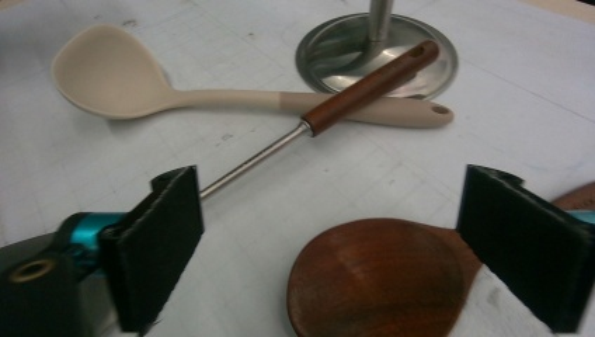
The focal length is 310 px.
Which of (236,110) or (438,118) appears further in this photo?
(236,110)

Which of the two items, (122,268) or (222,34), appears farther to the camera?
(222,34)

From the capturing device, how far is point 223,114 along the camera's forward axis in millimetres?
255

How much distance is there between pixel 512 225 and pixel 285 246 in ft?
0.422

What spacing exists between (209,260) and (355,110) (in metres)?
0.138

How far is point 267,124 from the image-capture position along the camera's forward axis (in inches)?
9.61

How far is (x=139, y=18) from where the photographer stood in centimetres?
36.3

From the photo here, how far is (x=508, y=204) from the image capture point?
76 millimetres

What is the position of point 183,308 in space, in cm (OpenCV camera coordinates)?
(-6.3, 7.7, 16.7)

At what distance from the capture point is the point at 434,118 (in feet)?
0.723

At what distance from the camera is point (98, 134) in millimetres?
252

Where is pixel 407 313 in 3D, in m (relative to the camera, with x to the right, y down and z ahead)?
(0.053, 0.071, 0.147)

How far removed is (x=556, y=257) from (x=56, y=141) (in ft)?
1.047

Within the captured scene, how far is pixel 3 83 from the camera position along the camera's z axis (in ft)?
1.002

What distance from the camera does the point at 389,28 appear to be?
0.871ft

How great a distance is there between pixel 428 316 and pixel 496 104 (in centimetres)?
18.0

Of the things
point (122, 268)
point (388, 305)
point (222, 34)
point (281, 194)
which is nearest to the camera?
point (122, 268)

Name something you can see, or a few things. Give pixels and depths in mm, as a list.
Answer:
- dark wooden spoon (382, 277): 160 mm
